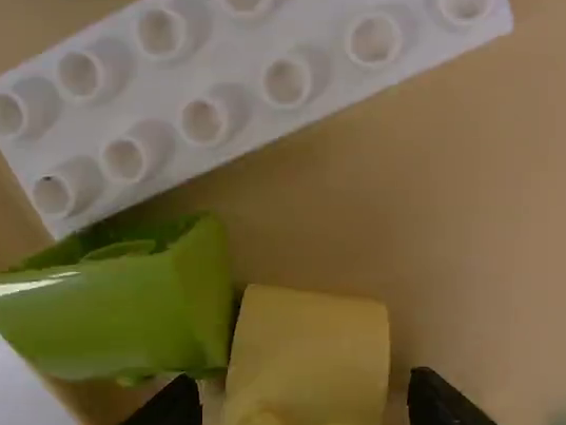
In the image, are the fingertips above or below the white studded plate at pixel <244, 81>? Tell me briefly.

In the image, the fingertips are below the white studded plate at pixel <244, 81>.

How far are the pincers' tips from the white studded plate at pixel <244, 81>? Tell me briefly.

6.8 cm.

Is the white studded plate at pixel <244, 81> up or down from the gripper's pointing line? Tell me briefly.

It's up in the gripper's frame.

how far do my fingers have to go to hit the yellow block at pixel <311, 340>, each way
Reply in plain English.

0.1 cm right, 2.0 cm up and 0.6 cm back to reach the yellow block at pixel <311, 340>.

